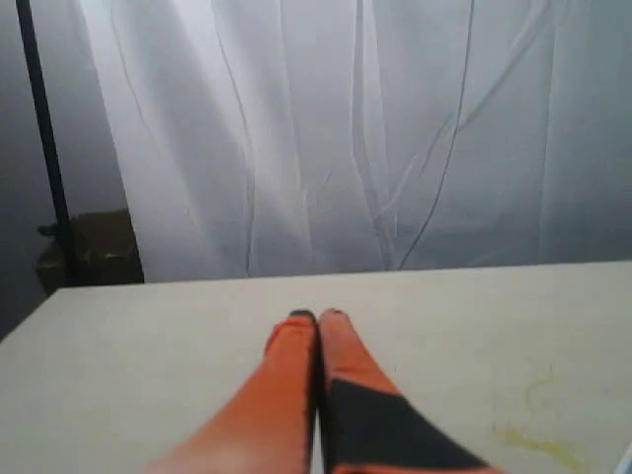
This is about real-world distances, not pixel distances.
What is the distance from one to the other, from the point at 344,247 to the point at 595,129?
44.6 cm

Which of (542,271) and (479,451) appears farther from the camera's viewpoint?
(542,271)

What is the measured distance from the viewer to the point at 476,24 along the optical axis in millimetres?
724

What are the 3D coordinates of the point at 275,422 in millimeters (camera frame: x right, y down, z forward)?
(-6, 30, 71)

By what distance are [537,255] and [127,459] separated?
0.716 metres

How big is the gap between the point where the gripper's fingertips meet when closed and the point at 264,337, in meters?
0.500

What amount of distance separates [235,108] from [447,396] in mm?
524

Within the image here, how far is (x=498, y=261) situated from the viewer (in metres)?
0.871

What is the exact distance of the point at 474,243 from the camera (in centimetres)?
86.2

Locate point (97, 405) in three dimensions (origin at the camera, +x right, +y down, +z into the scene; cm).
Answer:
(-22.4, 19.6, 50.6)

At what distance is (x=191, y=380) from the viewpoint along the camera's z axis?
533 mm

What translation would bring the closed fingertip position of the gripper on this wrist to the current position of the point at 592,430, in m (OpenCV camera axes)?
(0.241, 0.156, 0.310)

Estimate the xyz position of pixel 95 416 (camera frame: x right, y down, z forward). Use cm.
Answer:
(-21.9, 20.0, 49.1)

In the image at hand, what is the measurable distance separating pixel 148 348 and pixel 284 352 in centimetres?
55.8

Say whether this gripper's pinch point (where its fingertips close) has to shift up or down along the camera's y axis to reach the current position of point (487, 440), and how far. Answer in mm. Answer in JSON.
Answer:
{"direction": "down", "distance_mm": 164}

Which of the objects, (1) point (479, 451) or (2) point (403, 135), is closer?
(1) point (479, 451)

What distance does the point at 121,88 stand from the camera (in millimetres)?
761

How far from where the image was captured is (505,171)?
80.8 centimetres

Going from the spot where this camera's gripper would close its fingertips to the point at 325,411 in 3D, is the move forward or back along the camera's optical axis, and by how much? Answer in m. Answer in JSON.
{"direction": "back", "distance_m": 0.025}

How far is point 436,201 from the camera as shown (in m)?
0.837

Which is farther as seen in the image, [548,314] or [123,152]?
[123,152]

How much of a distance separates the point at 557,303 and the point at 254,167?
49.3 cm

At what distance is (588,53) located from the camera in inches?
28.83

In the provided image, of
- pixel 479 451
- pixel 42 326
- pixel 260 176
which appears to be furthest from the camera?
pixel 260 176

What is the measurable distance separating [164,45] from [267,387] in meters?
0.748

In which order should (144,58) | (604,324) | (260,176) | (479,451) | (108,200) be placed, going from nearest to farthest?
(479,451) < (604,324) < (144,58) < (260,176) < (108,200)

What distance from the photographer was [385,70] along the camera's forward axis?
2.468 ft
